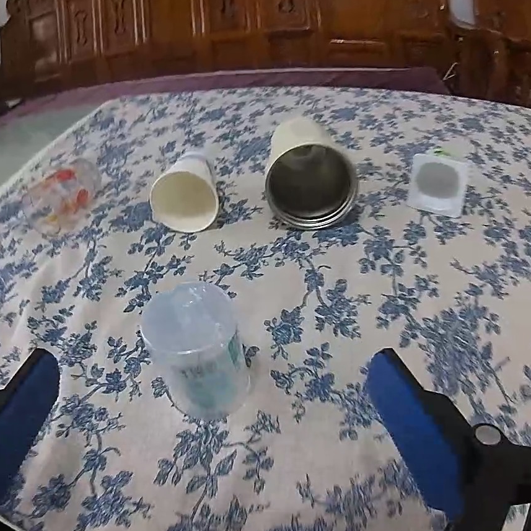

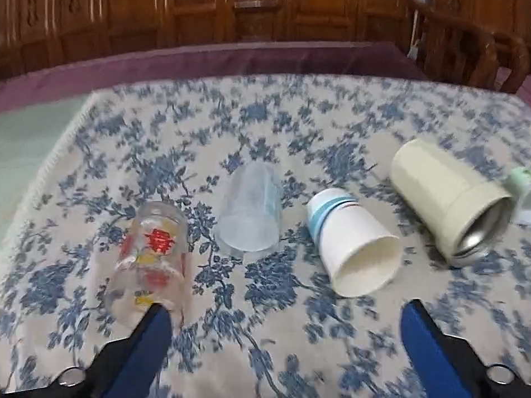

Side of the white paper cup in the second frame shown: right.
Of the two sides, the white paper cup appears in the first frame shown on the left.
